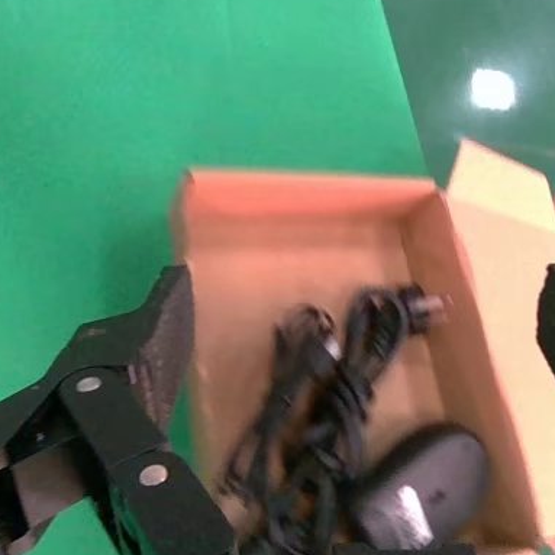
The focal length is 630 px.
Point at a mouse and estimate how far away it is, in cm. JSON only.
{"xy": [422, 480], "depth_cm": 35.8}
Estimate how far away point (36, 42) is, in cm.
40.9
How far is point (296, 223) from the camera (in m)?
0.428
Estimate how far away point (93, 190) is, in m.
0.384
